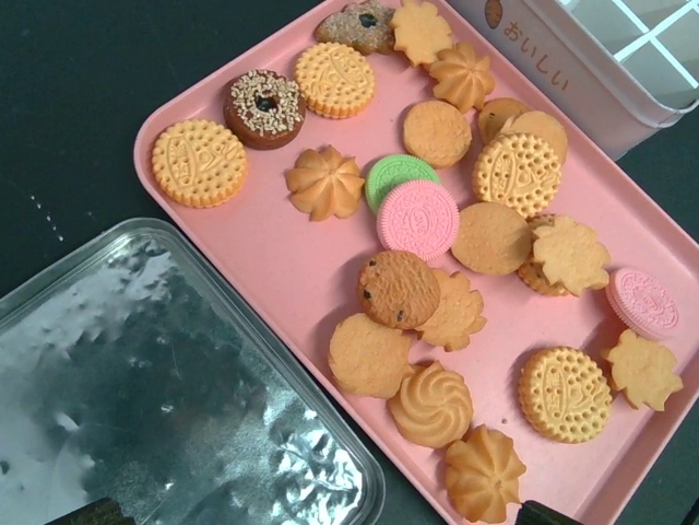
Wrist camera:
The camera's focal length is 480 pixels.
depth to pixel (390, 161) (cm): 27
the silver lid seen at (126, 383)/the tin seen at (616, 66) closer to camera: silver lid
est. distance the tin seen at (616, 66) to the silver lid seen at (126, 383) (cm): 30
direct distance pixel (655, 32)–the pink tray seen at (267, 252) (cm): 25
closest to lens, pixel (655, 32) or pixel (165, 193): pixel (165, 193)
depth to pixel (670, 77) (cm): 29
